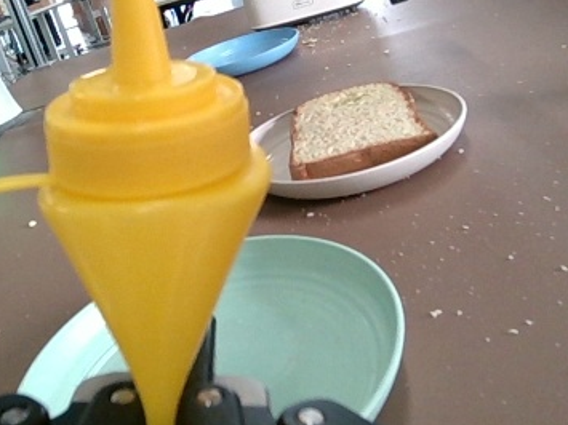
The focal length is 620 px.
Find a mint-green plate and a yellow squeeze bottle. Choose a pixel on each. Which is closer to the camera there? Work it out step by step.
Mint-green plate: pixel (309, 315), depth ≈ 33.6 cm
Yellow squeeze bottle: pixel (149, 203), depth ≈ 10.8 cm
Depths: 10.8 < 33.6
Closer to the camera: yellow squeeze bottle
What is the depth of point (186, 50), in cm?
129.2
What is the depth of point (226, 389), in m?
0.123
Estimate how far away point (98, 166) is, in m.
0.108
